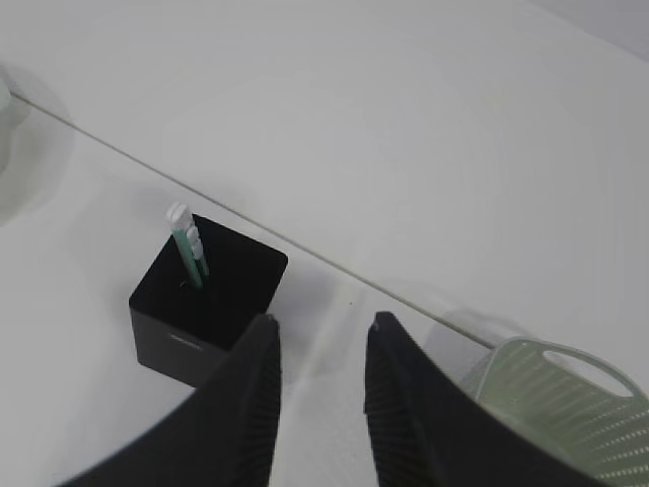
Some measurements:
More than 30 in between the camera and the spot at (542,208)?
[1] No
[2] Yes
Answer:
[1]
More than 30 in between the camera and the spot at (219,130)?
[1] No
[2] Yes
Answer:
[1]
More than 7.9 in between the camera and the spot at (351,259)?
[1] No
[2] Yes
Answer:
[2]
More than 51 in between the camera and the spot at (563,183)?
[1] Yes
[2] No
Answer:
[2]
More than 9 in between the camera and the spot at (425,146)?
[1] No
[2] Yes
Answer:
[2]
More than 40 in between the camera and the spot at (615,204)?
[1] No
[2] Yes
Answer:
[1]
